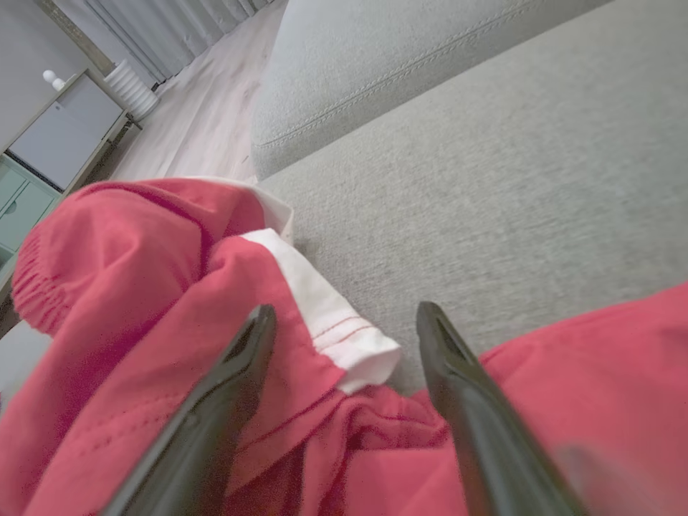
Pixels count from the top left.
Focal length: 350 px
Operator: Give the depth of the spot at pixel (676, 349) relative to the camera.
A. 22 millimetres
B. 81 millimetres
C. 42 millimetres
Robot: B. 81 millimetres
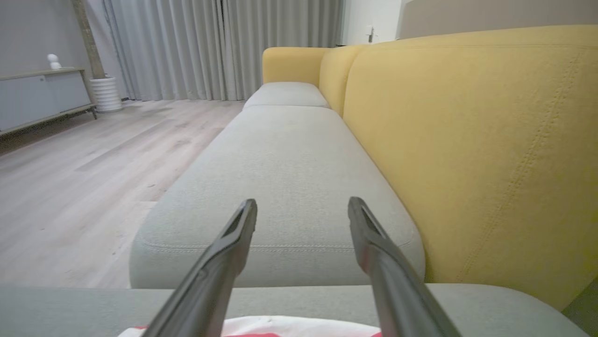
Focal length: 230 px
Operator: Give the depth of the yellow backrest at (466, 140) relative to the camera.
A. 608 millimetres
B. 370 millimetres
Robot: B. 370 millimetres
